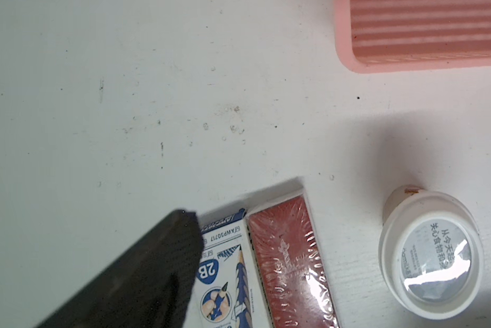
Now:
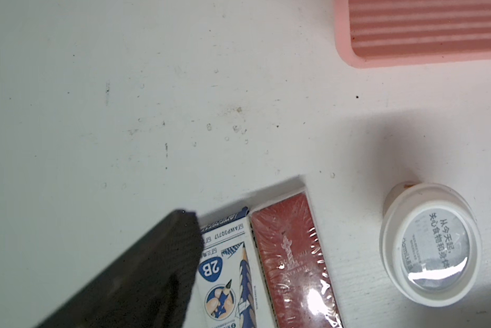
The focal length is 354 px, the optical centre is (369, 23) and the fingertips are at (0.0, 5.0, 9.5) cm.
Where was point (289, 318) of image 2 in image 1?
[286, 321]
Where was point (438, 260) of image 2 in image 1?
[439, 269]
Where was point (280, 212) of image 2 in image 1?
[277, 215]
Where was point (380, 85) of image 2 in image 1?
[382, 85]
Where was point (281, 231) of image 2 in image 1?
[278, 234]
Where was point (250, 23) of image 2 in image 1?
[248, 19]
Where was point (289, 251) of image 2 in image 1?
[287, 254]
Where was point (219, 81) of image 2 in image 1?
[216, 80]
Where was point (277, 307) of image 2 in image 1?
[274, 311]
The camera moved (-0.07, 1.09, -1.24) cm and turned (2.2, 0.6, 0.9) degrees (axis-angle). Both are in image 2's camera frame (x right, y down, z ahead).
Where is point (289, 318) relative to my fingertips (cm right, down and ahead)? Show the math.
Match in image 1: (286, 321)
Lens distortion: small
Without the rotation = (286, 321) rotated by (-2.2, -0.6, -0.9) degrees = (284, 347)
Parallax in y = 347 - 318 = 29 px
Pixels from centre = 347 - 23 = 324 px
Depth = (focal length * move down - pixels from centre * move ahead) / parallax = (354 * 1.09 - 324 * (-1.24)) / 29 = (385.86 - (-401.76)) / 29 = 787.62 / 29 = 27.2 cm
Right of the camera ≈ -6.1 cm
Down from the camera ≈ 21.2 cm
Offset = (right, down, depth) - fingertips = (-6.1, 21.2, 27.2) - (0.0, 5.0, 9.5) = (-6.1, 16.2, 17.7) cm
Is that point where the fingertips would close? no
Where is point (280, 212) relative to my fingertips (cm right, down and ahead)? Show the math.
Match in image 1: (277, 215)
Lens distortion: small
Without the rotation = (277, 215) rotated by (-2.2, -0.6, -0.9) degrees = (274, 235)
Parallax in y = 235 - 212 = 23 px
Pixels from centre = 235 - 23 = 212 px
Depth = (focal length * move down - pixels from centre * move ahead) / parallax = (354 * 1.09 - 212 * (-1.24)) / 23 = (385.86 - (-262.88)) / 23 = 648.74 / 23 = 28.2 cm
Right of the camera ≈ -7.1 cm
Down from the camera ≈ 14.1 cm
Offset = (right, down, depth) - fingertips = (-7.1, 14.1, 28.2) - (0.0, 5.0, 9.5) = (-7.1, 9.1, 18.7) cm
Is that point where the fingertips would close? no
